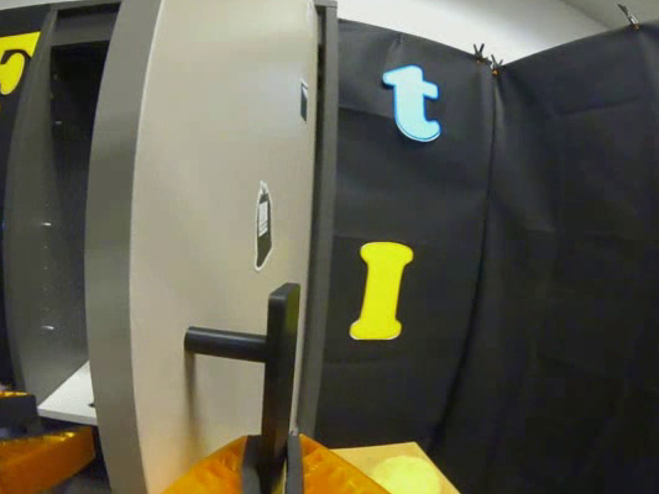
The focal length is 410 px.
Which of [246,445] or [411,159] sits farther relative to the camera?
[411,159]

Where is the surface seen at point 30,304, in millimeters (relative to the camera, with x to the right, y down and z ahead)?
(-359, 78, 374)

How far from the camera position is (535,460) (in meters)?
0.837

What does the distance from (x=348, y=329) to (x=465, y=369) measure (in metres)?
0.462

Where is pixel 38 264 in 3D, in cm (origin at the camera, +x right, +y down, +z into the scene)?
(-36.1, 2.3, 39.8)

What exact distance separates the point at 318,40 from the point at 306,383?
451 millimetres

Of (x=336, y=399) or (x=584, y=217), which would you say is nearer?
(x=584, y=217)

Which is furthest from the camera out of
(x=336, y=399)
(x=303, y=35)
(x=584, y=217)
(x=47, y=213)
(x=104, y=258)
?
(x=336, y=399)

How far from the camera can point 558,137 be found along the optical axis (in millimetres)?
923

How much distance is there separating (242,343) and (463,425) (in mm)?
1279

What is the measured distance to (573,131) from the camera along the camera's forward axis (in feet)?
2.857

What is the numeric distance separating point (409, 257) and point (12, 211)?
945 mm

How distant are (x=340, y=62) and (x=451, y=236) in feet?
2.090

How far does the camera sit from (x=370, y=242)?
3.406 ft

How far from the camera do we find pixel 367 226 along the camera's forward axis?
1.032m

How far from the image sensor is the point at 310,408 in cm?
43.0

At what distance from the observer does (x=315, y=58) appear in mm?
405

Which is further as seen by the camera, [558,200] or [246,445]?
[558,200]

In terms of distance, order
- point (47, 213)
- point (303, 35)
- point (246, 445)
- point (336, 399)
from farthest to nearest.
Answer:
point (336, 399) > point (47, 213) > point (303, 35) > point (246, 445)

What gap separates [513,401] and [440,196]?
2.313ft

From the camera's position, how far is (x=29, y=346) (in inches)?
14.13

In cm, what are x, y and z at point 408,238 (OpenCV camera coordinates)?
(21.9, -2.6, 107.6)

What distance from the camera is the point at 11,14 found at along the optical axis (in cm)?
62.1
